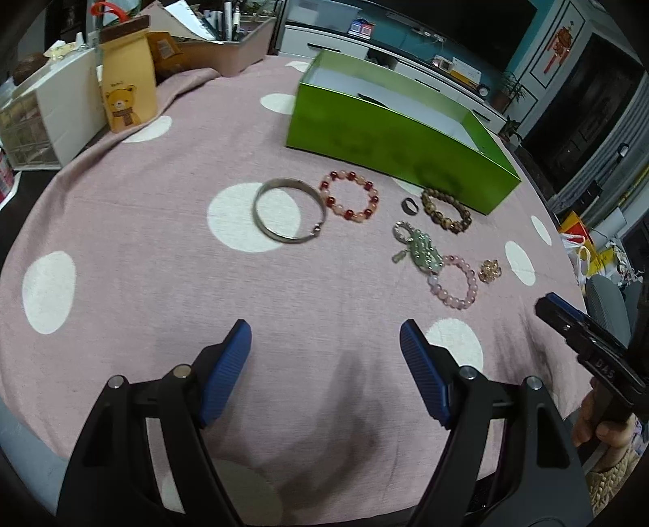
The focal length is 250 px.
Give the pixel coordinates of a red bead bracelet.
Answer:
(349, 196)

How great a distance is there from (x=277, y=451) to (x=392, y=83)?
0.466m

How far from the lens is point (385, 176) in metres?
0.255

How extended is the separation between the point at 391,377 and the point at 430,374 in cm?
7.8

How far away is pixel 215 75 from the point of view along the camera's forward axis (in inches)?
11.49

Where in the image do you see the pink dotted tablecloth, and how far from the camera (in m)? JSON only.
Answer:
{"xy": [142, 251], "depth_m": 0.142}

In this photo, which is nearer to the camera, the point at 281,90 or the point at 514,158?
the point at 281,90

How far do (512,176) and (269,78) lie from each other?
39.2 centimetres

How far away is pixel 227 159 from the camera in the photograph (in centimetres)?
20.8

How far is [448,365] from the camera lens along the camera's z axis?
3.09 inches

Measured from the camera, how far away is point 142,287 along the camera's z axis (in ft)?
0.430

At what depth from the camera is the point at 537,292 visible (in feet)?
0.796

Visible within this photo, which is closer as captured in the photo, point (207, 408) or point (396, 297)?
point (207, 408)

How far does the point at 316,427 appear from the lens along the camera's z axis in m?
0.119

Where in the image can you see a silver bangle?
(289, 215)

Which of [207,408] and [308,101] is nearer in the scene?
[207,408]

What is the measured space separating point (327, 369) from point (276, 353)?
3.3 cm

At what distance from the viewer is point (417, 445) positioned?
12.3 cm

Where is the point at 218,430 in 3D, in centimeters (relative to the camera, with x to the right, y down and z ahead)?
(-5.8, 9.6, 10.4)

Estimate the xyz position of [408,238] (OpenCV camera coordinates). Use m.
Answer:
(0.076, -0.017, 0.216)
